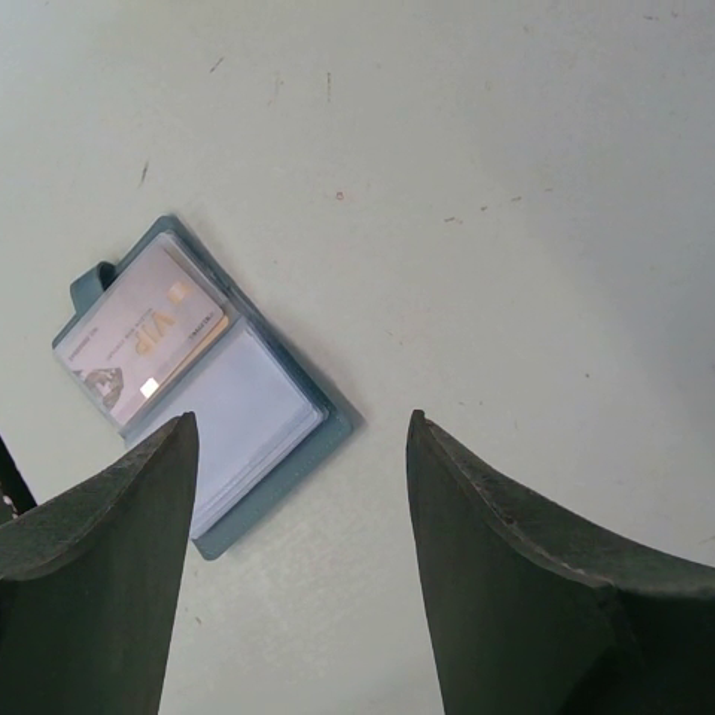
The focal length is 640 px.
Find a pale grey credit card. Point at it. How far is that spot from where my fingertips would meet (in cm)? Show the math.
Where the fingertips would meet: at (299, 430), depth: about 14.9 cm
Pale grey credit card: at (154, 323), depth: about 34.1 cm
Ahead = object depth - fingertip depth = 34.1 - 14.9 = 19.2 cm
Right of the fingertips: about -7.9 cm
Down from the fingertips: about -3.5 cm
Straight-line distance = sqrt(ahead^2 + right^2 + down^2) = sqrt(19.2^2 + (-7.9)^2 + (-3.5)^2) = 21.1 cm
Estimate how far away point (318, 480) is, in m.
0.325
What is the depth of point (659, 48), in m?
0.282
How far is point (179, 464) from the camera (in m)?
0.128
